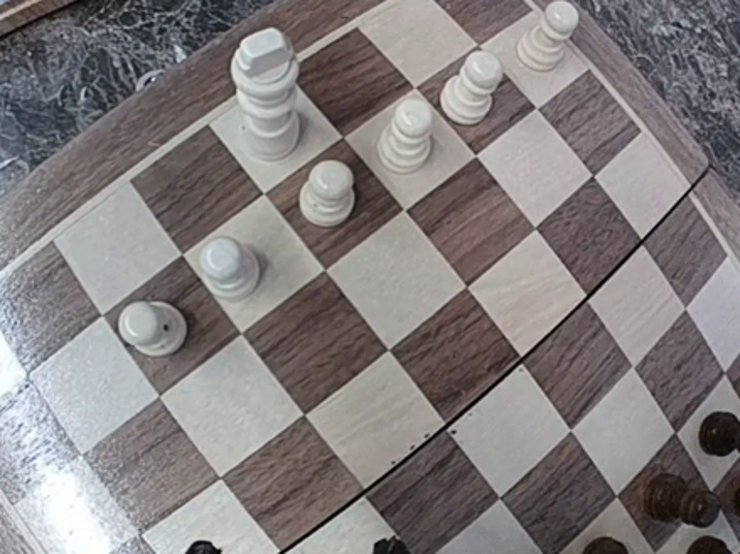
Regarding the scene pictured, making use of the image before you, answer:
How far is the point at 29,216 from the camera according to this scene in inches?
6.29

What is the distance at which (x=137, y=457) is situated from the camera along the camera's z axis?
0.501ft

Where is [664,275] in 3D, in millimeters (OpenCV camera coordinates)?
(103, 0, 185)

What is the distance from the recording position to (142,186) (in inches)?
6.55

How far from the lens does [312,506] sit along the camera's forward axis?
15.7cm

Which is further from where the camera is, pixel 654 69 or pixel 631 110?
pixel 654 69

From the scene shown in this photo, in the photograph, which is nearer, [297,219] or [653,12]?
[297,219]

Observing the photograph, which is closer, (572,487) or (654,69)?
(572,487)

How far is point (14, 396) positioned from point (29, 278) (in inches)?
1.47

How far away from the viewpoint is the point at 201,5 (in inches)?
8.11

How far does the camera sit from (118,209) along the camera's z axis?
0.164 m

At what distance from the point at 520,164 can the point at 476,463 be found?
9.5 cm

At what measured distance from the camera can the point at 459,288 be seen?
174 mm

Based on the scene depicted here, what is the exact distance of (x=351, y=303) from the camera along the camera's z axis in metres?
0.169

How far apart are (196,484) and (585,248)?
14.1 cm

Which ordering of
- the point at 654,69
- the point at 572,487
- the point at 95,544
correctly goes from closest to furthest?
the point at 95,544 → the point at 572,487 → the point at 654,69

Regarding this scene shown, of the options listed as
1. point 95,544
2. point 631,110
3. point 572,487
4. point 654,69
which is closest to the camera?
point 95,544

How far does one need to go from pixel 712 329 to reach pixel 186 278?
180 millimetres

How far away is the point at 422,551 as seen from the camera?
6.27 inches

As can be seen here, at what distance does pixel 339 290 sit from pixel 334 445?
0.045 m

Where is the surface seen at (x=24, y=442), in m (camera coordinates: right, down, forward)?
(-0.103, 0.051, 0.148)

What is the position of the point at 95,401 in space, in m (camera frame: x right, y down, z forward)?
(-0.080, 0.037, 0.154)

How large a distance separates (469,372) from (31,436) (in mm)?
134
